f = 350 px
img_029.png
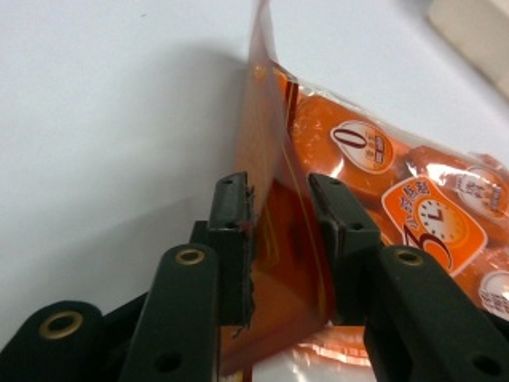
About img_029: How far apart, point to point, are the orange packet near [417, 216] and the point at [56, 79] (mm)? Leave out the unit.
197
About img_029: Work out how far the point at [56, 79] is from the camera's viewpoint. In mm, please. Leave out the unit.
171
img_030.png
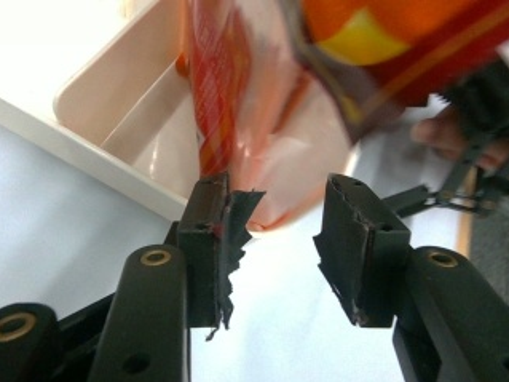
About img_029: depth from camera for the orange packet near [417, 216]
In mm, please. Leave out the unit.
180
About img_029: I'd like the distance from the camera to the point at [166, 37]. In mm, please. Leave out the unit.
217
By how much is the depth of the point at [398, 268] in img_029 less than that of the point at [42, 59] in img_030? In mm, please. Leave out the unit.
144
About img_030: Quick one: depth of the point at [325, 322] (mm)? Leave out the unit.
204
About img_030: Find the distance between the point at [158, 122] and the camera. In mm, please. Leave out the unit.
221
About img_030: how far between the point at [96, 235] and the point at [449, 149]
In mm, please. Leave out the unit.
230
